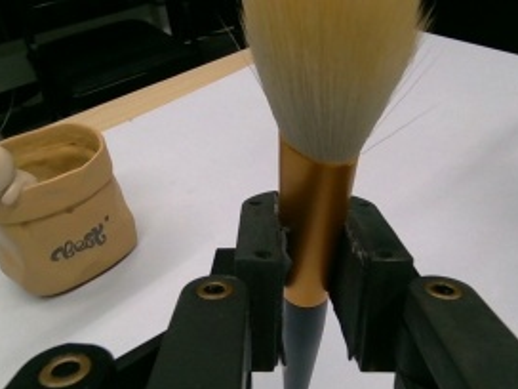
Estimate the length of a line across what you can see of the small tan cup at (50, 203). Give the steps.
Real size ≈ 9.8 cm
Edges: (25, 134), (80, 283)
Apparent size = √((80 − 25)² + (283 − 134)²) = 159 px
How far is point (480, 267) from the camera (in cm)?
25.7
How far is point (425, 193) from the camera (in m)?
0.311
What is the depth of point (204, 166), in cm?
35.1
